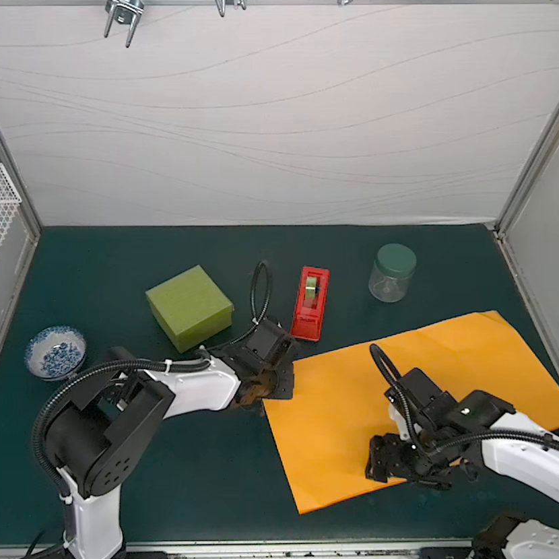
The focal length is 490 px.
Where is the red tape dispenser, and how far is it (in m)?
(308, 322), 0.993 m
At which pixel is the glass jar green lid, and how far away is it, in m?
(392, 267), 1.035 m
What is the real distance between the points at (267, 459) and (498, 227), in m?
0.859
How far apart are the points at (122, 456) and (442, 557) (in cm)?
57.2
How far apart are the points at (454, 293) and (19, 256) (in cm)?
104.3
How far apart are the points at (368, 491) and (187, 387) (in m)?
0.446
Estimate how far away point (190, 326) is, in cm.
97.1
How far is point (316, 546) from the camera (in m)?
0.791
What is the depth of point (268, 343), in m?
0.759
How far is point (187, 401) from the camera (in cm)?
59.1
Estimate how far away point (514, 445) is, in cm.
54.8
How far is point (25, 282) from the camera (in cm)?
115.2
